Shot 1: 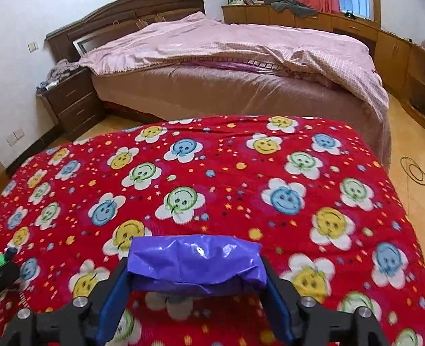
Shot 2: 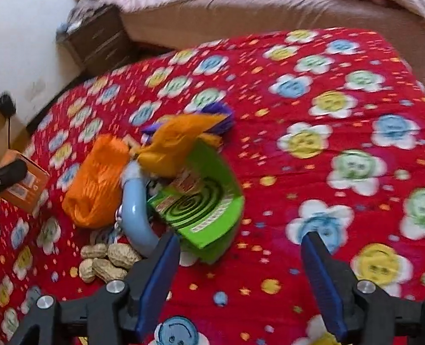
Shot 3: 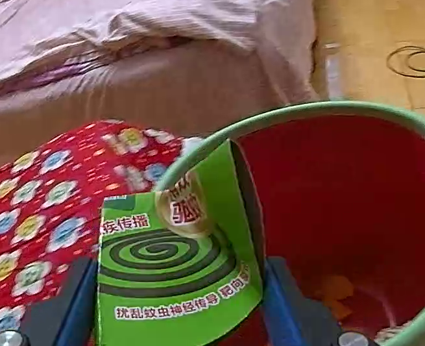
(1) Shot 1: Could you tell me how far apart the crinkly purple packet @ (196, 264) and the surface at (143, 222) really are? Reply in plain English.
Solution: Just about 8.4 cm.
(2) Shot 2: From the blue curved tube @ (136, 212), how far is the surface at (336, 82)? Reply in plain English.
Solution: About 20.8 cm.
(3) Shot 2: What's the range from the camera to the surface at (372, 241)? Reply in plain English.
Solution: Roughly 12.6 cm from the viewpoint.
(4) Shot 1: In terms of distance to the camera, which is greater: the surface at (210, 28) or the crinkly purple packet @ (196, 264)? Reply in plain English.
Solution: The more distant is the surface at (210, 28).
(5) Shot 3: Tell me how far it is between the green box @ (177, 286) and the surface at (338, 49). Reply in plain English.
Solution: 166.4 cm
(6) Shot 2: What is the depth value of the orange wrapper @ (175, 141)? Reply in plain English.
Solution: That's 14.9 cm.
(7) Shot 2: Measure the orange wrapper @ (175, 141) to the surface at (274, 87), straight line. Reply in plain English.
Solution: 13.5 cm
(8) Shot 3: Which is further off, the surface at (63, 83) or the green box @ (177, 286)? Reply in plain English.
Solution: The surface at (63, 83) is the more distant one.
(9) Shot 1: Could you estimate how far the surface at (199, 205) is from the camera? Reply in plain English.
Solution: It's about 17.0 cm away.
